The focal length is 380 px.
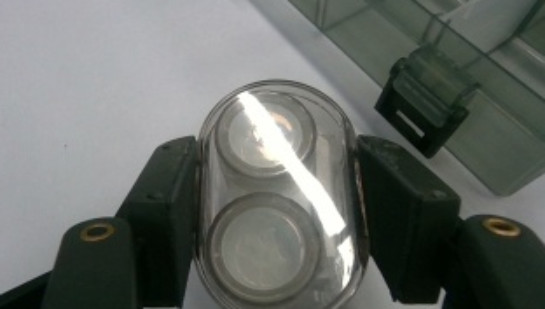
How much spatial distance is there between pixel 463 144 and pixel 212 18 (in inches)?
4.52

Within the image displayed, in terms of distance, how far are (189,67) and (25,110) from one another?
0.07 meters

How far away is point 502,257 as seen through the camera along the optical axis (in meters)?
0.06

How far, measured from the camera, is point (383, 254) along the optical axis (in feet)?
0.28

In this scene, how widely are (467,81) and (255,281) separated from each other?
7.9cm

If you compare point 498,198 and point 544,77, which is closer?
point 498,198

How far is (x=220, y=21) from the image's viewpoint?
17.0cm

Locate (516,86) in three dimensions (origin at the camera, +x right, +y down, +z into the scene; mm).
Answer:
(62, -17, 101)

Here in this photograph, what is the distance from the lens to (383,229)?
0.279ft

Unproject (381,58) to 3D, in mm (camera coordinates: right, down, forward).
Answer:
(38, -34, 139)

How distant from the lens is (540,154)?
10.5cm

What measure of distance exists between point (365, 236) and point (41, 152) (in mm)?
120

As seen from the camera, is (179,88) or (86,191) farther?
(179,88)

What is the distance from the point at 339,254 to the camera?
0.271 ft

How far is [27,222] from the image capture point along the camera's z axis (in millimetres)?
123

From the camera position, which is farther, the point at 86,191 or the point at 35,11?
the point at 35,11

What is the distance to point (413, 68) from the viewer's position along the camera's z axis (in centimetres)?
11.9
